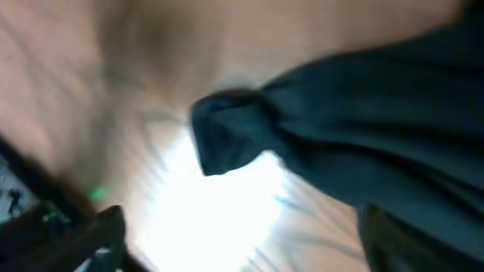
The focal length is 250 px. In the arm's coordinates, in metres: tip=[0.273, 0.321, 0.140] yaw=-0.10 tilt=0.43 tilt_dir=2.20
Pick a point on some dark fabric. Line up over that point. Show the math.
Dark fabric: pixel (368, 119)
Going straight down, the gripper lands at: (284, 155)
Gap right in the picture: about 0.071 m
Gap up in the picture: about 0.035 m
Picture right, in the arm's axes = (cos(yaw), sin(yaw)) = (cos(-0.10), sin(-0.10)) = (0.995, -0.100)
Picture up, in the arm's axes = (-sin(yaw), cos(yaw)) = (0.100, 0.995)
Move = gap right * picture right + gap up * picture up = 0.071 * (0.995, -0.100) + 0.035 * (0.100, 0.995) = (0.074, 0.028) m
New position = tip + move = (0.273, 0.321) + (0.074, 0.028) = (0.347, 0.349) m
Length of the move = sqrt(0.074^2 + 0.028^2) = 0.079 m
Lined up before the move (within 0.02 m)? 0.079 >= 0.02, so no
